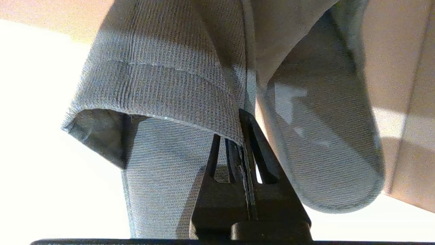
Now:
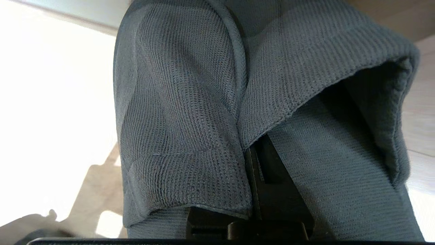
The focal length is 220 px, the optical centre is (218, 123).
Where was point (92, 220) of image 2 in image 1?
out of view
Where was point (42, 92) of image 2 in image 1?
out of view
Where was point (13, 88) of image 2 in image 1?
out of view
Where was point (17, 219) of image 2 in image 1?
out of view
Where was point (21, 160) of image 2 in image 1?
out of view
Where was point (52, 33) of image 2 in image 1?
out of view
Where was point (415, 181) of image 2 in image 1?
out of view
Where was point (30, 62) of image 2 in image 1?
out of view
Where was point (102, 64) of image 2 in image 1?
[36, 139]
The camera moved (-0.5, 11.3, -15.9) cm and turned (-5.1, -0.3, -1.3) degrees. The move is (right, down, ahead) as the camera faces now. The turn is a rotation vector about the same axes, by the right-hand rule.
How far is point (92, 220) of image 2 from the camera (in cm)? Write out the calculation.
Match in image 1: out of view, so can't triangulate
Depth by eye ≈ 47.1 cm
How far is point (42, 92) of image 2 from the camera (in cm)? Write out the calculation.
Match in image 1: out of view, so can't triangulate
Depth by eye ≈ 47.2 cm
